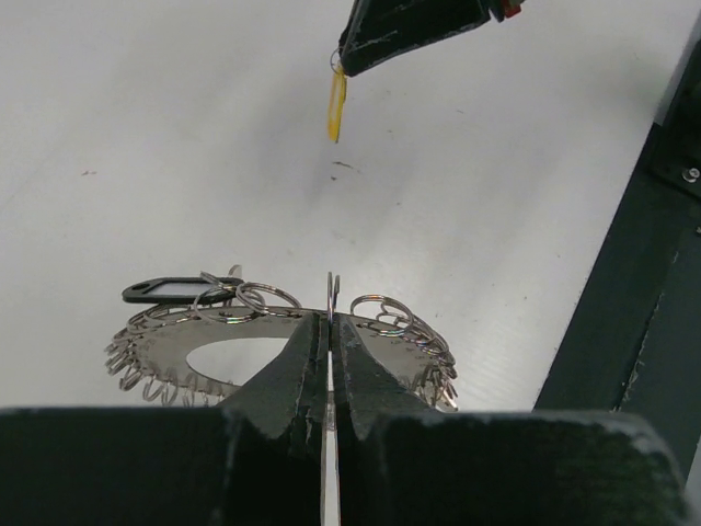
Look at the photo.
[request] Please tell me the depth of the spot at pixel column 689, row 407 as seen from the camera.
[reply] 38.8 cm
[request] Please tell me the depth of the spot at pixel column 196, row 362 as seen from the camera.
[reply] 35.9 cm
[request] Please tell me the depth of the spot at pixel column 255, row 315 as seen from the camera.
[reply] 15.7 cm
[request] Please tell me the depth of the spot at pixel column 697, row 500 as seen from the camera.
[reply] 36.6 cm
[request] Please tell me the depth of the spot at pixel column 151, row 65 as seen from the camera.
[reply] 43.2 cm
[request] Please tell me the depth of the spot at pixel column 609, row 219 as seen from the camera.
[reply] 43.4 cm
